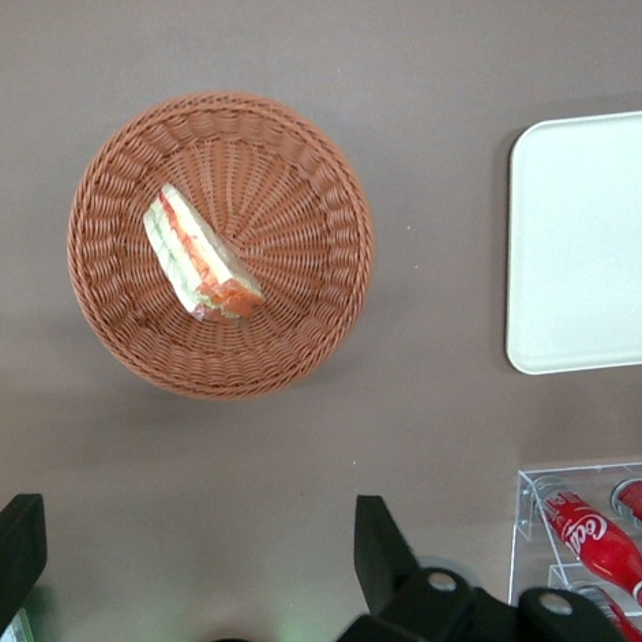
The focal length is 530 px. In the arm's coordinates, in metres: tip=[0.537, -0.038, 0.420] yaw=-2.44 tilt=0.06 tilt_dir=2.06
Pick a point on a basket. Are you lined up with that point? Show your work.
Basket: at (109, 314)
Spot straight below the gripper: (232, 315)
Offset right in the picture ≈ -0.126 m
Offset up in the picture ≈ -0.011 m
Picture right, in the arm's axes = (cos(yaw), sin(yaw)) = (cos(-2.44), sin(-2.44)) = (-0.764, -0.645)
Picture up, in the arm's axes = (-sin(yaw), cos(yaw)) = (0.645, -0.764)
Move = offset right * picture right + offset up * picture up = -0.126 * (-0.764, -0.645) + (-0.011) * (0.645, -0.764) = (0.089, 0.090) m
Goal = tip + move = (0.537, -0.038) + (0.089, 0.090) = (0.626, 0.052) m
Distance to move = sqrt(0.089^2 + 0.090^2) = 0.127 m
Lined up (within 0.02 m)? 0.127 >= 0.02, so no
